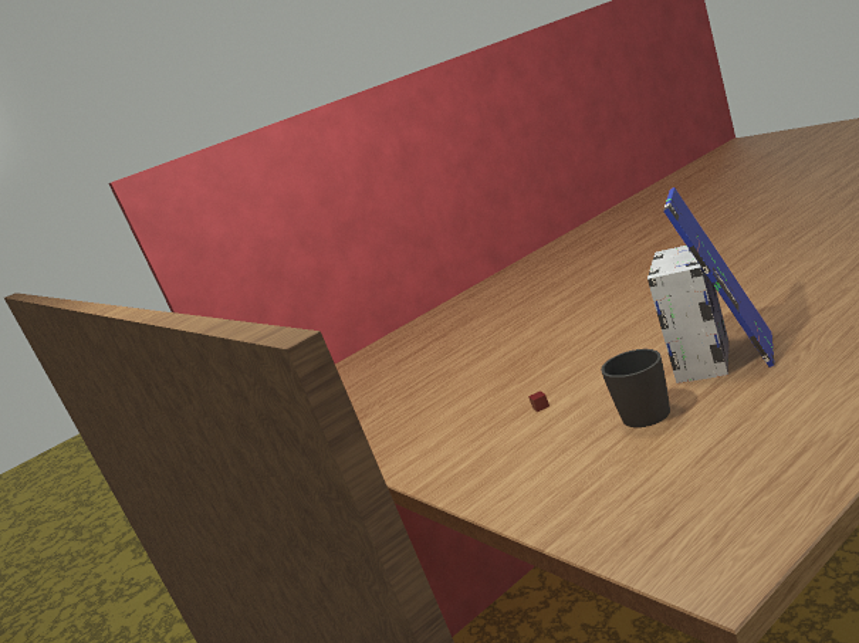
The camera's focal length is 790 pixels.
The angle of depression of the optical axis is 16°.
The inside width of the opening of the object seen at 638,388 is 3in.
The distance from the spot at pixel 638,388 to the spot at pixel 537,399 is 8in.
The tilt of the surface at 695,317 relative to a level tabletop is 90°.
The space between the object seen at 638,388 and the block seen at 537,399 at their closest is 5in.
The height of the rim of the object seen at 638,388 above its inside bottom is 3in.
